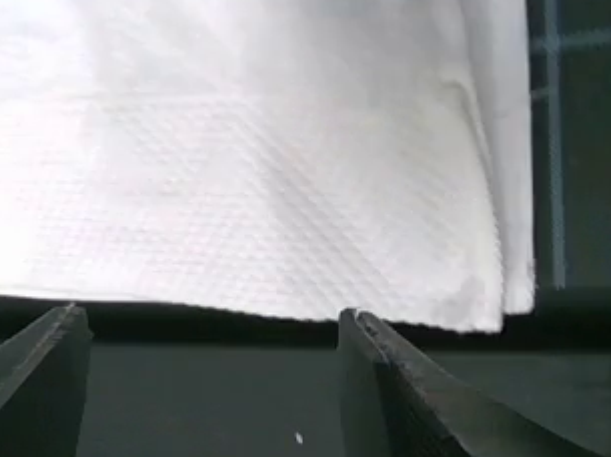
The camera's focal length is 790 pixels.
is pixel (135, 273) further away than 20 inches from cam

no

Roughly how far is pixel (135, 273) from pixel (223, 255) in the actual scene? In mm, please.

37 millimeters

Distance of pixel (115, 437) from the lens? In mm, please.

309 millimeters

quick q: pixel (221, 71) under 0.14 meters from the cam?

no

